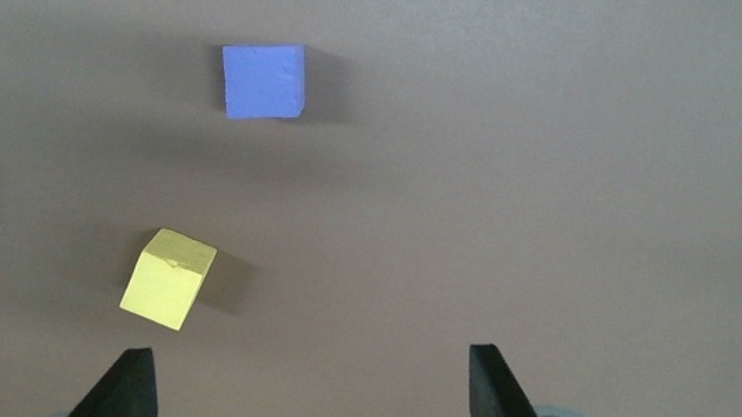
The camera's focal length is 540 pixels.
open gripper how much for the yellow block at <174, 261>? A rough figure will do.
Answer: 59mm
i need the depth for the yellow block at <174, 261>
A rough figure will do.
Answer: 484mm
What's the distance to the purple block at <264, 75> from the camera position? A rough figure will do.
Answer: 435mm
